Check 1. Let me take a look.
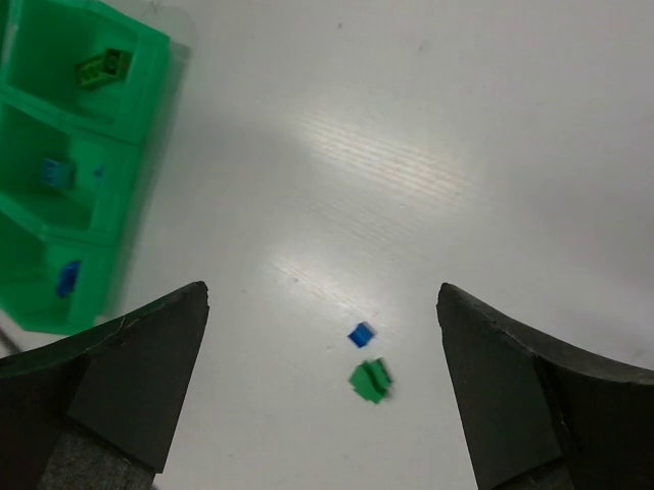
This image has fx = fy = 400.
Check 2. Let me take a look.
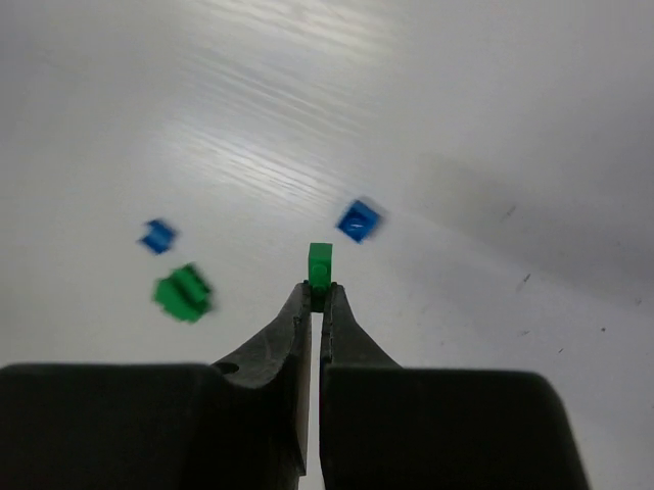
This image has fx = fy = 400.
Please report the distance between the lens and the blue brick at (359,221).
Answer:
Close to 204 mm.
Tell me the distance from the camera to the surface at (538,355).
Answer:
209 mm, roughly.
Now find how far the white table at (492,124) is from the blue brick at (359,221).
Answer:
Somewhere around 76 mm.
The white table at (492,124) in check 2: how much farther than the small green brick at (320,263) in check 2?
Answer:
Approximately 42 mm.
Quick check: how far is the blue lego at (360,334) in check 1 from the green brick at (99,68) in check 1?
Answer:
Roughly 437 mm in a straight line.
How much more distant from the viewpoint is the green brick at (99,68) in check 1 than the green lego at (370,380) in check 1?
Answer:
134 mm farther.
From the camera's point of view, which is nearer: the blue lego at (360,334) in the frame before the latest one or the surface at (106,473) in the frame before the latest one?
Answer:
That would be the surface at (106,473) in the frame before the latest one.
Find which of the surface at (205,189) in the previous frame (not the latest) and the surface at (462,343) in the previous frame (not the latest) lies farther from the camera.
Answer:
Looks like the surface at (205,189) in the previous frame (not the latest).
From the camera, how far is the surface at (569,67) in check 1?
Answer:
The surface at (569,67) in check 1 sits about 284 mm away.
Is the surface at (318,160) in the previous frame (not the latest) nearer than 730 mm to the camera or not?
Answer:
yes
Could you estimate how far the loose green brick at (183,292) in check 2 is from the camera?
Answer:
Close to 251 mm.
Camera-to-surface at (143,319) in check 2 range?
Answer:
284 mm, roughly.
